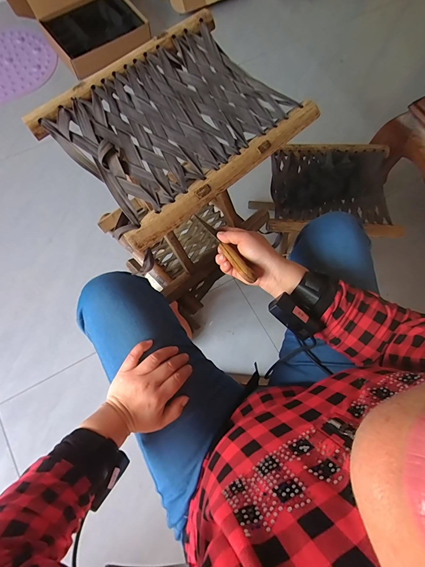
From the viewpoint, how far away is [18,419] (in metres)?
0.840

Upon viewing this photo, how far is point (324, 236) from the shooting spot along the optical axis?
1.543 ft

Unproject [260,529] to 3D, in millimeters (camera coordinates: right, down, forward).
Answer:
(28, 145, 173)

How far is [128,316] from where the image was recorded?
42.8 cm

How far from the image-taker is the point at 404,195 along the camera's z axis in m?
1.012

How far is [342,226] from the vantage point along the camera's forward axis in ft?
1.544

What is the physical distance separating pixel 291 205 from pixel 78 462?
629 mm

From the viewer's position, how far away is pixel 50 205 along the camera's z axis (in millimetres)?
1038

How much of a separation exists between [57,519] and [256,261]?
0.363 meters

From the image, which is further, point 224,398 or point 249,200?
point 249,200

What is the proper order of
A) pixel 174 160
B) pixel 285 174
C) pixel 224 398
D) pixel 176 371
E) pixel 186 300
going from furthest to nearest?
pixel 285 174, pixel 186 300, pixel 224 398, pixel 176 371, pixel 174 160

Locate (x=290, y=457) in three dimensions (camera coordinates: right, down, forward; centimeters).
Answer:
(5.9, 13.2, 22.3)

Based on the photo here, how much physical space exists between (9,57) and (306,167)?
4.694 feet

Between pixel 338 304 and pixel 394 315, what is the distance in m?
0.071

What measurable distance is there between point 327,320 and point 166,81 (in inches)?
15.91

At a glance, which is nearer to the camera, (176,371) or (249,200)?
(176,371)

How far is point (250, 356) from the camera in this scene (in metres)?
0.904

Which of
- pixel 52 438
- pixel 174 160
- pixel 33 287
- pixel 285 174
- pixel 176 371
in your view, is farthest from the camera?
pixel 33 287

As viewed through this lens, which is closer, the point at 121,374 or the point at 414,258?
the point at 121,374

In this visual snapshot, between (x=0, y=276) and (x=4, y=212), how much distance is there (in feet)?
0.829

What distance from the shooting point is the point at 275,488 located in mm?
199

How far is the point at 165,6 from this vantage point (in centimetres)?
143.4

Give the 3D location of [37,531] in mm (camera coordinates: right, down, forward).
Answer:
(-155, 218, 259)
